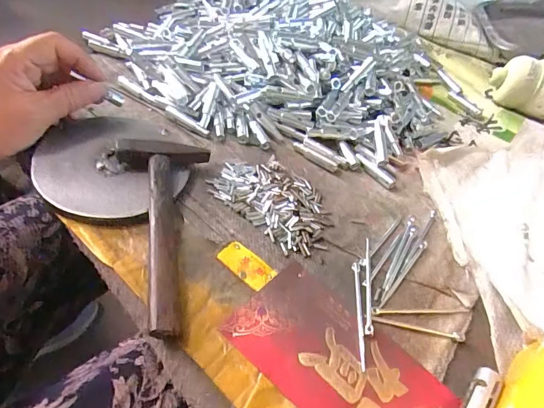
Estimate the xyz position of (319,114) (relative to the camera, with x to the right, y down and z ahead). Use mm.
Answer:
(51, -97, 427)

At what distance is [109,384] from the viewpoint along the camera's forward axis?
383 millimetres

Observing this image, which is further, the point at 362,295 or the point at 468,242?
the point at 468,242

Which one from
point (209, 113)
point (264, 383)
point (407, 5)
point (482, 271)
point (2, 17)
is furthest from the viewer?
point (407, 5)

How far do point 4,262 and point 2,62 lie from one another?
0.220 metres

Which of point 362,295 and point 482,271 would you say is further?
point 482,271

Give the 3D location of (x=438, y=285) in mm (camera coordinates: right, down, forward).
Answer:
(142, 69, 336)

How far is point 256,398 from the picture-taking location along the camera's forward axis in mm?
247

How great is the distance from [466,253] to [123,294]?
301 mm

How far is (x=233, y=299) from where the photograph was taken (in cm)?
29.0

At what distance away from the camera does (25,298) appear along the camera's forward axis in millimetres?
441

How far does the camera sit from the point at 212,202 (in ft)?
1.150

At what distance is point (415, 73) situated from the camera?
1.853 ft

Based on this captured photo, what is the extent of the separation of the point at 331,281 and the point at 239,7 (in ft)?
1.227

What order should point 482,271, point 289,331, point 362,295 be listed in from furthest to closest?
1. point 482,271
2. point 362,295
3. point 289,331

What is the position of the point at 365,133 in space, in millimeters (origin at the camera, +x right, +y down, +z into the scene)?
(102, -77, 428)

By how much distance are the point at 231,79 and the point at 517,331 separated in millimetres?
367

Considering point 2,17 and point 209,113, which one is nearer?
point 209,113

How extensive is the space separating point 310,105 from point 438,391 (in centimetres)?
29.6

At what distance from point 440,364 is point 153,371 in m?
0.255

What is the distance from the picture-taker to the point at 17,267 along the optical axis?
42.9cm

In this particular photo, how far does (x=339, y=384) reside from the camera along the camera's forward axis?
0.259 m

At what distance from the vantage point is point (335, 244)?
0.345 m
